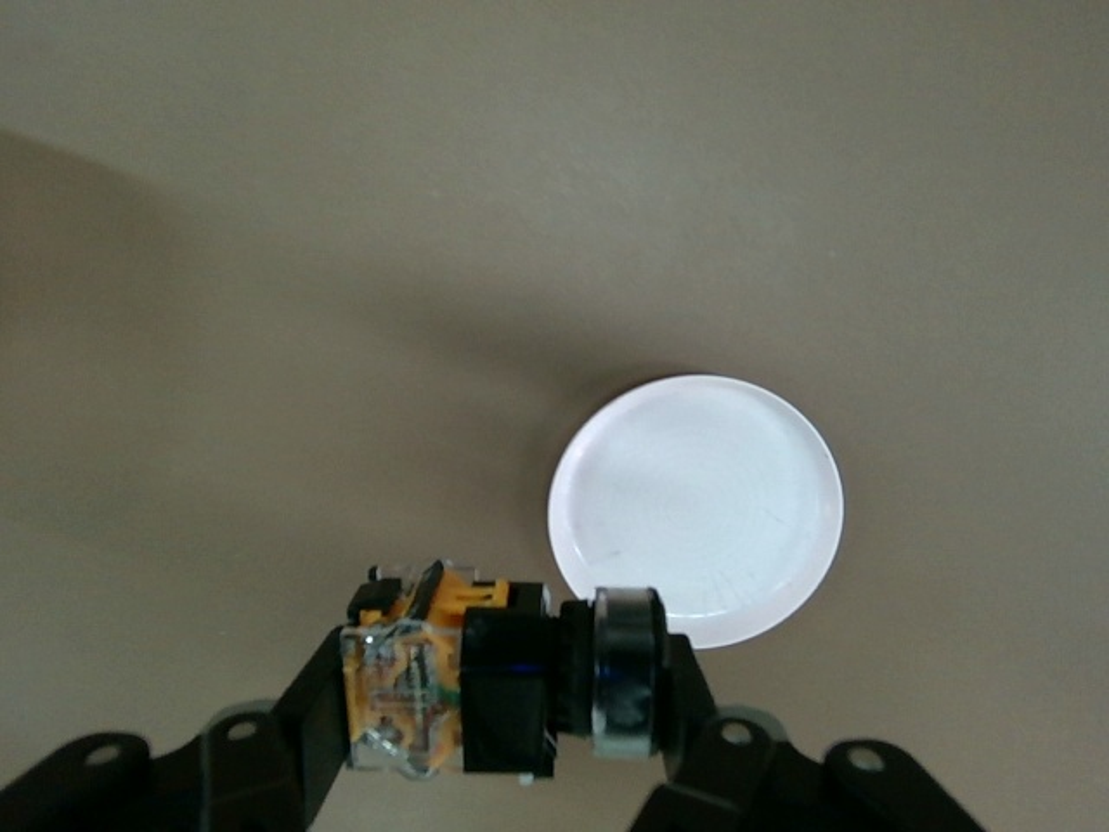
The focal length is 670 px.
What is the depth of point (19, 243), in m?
0.426
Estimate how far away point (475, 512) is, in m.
0.452
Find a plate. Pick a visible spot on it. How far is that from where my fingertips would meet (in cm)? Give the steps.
Where the fingertips would meet: at (514, 663), depth ≈ 16.4 cm
Plate: at (699, 493), depth ≈ 43.8 cm
Forward = object depth − fingertip depth = 43.8 − 16.4 = 27.4 cm
Right of the fingertips ≈ 10.2 cm
Down from the fingertips ≈ -1.1 cm
Distance = √(forward² + right² + down²) = √(27.4² + 10.2² + (-1.1)²) = 29.3 cm
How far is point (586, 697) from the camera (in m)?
0.131
